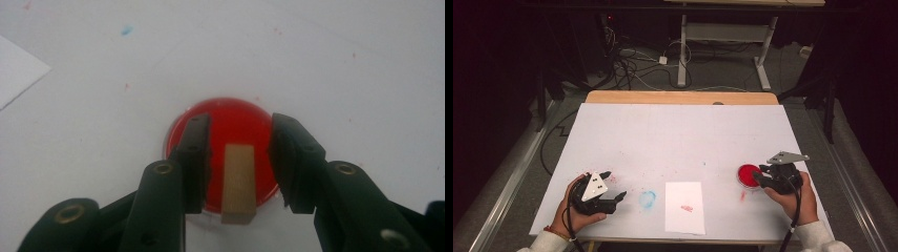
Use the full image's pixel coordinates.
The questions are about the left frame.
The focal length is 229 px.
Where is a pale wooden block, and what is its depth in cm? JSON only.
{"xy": [238, 182], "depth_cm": 9.3}
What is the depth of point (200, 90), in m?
0.178
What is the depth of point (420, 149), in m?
0.170
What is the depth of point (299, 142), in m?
0.083
